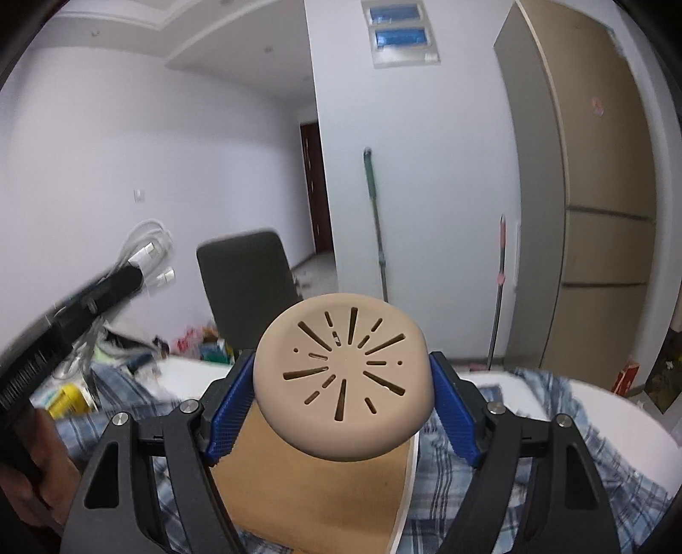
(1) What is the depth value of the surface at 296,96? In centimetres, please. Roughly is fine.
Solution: about 300 cm
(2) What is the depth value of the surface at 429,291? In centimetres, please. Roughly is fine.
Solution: about 130 cm
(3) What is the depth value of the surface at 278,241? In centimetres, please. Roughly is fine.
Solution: about 100 cm
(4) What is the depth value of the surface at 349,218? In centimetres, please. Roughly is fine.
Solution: about 129 cm
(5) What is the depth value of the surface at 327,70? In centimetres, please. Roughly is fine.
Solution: about 102 cm
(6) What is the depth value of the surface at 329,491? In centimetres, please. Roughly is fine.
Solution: about 21 cm
